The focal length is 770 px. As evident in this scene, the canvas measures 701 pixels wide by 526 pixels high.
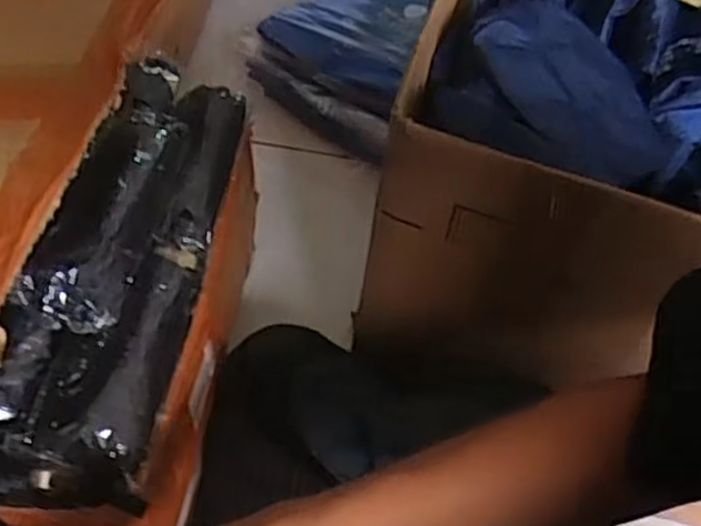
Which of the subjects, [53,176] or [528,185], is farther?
[528,185]

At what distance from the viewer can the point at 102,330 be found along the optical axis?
486 mm

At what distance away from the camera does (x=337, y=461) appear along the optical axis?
0.547 metres

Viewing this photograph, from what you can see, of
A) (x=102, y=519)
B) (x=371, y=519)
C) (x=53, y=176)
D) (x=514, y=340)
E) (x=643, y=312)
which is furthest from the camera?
(x=514, y=340)

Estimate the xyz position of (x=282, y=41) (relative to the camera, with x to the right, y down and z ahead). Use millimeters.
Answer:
(-83, -269, 939)

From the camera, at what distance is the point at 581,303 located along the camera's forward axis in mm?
523

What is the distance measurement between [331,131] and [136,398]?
540 mm

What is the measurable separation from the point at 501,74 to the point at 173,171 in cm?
25.0

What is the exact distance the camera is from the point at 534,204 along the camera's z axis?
0.475 m

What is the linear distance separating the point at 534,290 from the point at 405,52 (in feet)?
1.542

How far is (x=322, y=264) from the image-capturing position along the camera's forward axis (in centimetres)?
83.3

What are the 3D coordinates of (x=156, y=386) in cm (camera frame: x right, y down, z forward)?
(-12.4, 7.9, 49.1)

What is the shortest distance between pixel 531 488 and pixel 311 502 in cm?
10.8

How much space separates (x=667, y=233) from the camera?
45.6 centimetres

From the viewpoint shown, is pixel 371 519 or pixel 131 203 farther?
pixel 131 203

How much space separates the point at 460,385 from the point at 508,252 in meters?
0.122

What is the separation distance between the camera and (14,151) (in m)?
0.426

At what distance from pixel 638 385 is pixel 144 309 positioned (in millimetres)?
305

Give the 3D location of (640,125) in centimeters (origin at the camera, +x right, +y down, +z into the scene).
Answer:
(21.2, -10.0, 57.1)

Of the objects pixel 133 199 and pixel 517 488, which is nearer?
pixel 517 488

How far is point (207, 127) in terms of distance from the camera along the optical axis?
2.066 ft

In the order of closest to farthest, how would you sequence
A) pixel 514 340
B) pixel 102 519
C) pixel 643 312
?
pixel 102 519
pixel 643 312
pixel 514 340

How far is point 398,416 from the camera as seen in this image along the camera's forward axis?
55.5 centimetres
